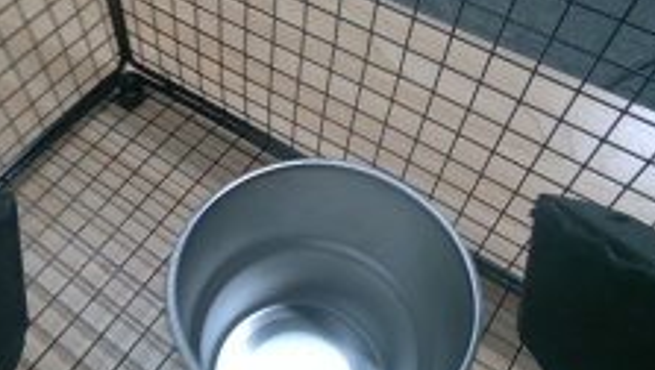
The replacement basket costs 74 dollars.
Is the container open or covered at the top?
It is open at the top.
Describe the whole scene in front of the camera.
A round silver-grey container sits in the lower middle of the view, seen from above. Around and beneath it is a grid of thin black wires with thicker black bars along the edges, and a pale wooden surface shows through the gaps. Dark gripper parts are visible at the left and right edges.
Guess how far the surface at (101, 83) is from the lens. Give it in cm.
About 30.1cm from the camera.
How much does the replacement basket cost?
74 dollars
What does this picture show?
It shows a shiny metal container inside a black wire mesh basket, with dark gripper fingers on either side.
